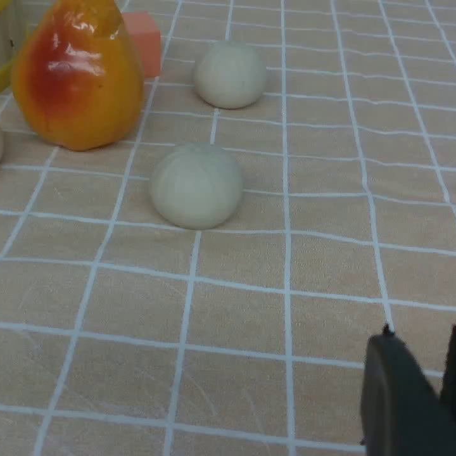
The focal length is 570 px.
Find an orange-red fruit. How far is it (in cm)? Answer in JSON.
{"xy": [77, 76], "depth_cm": 32.7}
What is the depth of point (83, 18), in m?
0.33
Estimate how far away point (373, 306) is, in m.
0.28
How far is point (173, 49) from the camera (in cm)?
47.2
